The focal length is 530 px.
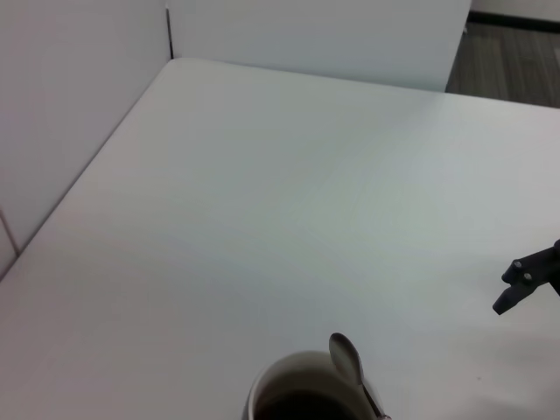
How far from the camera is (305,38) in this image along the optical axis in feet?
2.426

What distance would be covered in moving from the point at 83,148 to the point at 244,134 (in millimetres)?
187

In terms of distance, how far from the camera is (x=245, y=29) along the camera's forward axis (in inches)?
29.48

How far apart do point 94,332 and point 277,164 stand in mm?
277

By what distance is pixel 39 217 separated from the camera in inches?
20.84

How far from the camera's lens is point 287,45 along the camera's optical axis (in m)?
0.752

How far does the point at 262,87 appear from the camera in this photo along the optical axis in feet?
2.413

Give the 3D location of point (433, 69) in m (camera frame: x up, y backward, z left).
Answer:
(0.196, -0.735, -0.218)

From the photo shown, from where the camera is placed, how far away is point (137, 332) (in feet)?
1.465

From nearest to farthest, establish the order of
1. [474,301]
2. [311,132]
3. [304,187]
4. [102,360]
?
1. [102,360]
2. [474,301]
3. [304,187]
4. [311,132]

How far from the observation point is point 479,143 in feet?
2.152

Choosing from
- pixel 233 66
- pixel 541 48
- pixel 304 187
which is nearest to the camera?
pixel 304 187

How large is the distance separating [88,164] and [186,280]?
211 mm

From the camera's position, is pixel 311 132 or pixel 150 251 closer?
pixel 150 251

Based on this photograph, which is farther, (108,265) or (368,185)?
(368,185)

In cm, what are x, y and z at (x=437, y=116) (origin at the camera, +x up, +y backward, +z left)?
(12.4, -69.6, -21.1)

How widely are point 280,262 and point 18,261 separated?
24.1cm

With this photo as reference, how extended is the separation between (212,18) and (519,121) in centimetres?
43.4

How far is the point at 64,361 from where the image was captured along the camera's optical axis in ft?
1.390

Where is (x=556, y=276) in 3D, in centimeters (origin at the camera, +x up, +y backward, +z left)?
(-4.4, -36.3, -19.0)

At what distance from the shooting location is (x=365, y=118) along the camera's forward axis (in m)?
0.687

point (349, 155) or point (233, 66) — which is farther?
point (233, 66)

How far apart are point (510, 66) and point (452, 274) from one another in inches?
64.77
